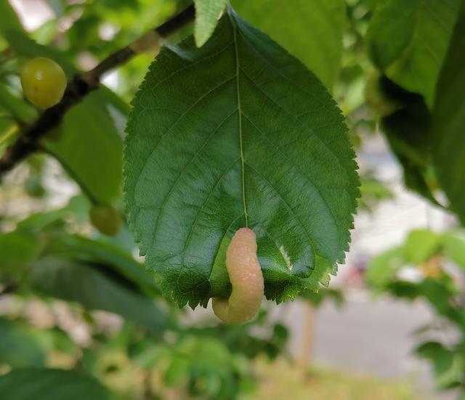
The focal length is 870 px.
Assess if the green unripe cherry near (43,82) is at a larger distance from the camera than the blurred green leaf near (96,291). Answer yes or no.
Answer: no
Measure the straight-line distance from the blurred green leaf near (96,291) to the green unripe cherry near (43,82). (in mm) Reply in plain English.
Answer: As the crow flies, the blurred green leaf near (96,291) to the green unripe cherry near (43,82) is 147 mm.
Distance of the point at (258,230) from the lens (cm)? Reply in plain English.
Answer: Relative to the camera, the point at (258,230) sits at a depth of 18 cm.
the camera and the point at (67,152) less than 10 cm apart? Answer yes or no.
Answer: no
